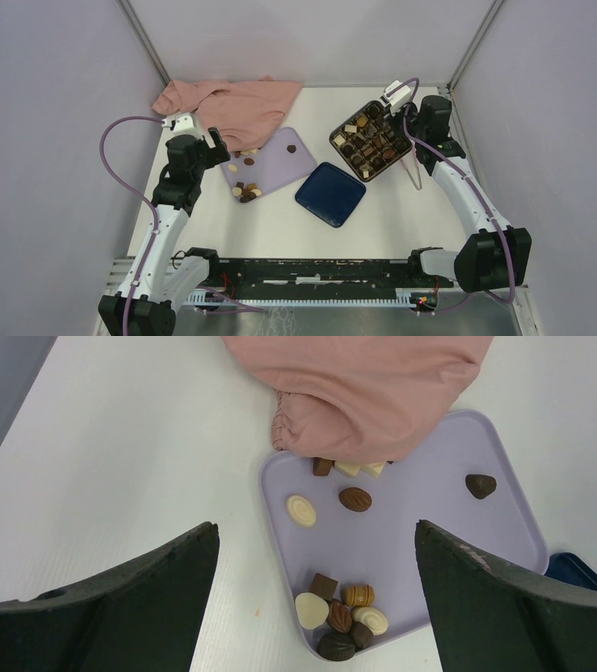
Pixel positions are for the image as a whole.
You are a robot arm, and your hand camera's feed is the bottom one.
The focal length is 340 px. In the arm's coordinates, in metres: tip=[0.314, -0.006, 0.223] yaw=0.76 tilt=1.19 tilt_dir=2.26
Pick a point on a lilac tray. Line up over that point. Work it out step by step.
Lilac tray: at (398, 539)
Going straight down, the gripper lands at: (282, 563)
Offset right in the picture ~ 0.127 m
Offset up in the picture ~ 0.027 m
Picture right, in the arm's axes = (cos(yaw), sin(yaw)) = (cos(0.76), sin(0.76)) = (0.725, 0.689)
Picture up, in the arm's axes = (-sin(yaw), cos(yaw)) = (-0.689, 0.725)
Move = offset right * picture right + offset up * picture up = 0.127 * (0.725, 0.689) + 0.027 * (-0.689, 0.725) = (0.073, 0.107) m
Goal = tip + move = (0.314, -0.006) + (0.073, 0.107) = (0.387, 0.101) m
Length of the move = sqrt(0.073**2 + 0.107**2) = 0.130 m
Lined up to begin with (within 0.02 m)? 0.130 >= 0.02, so no
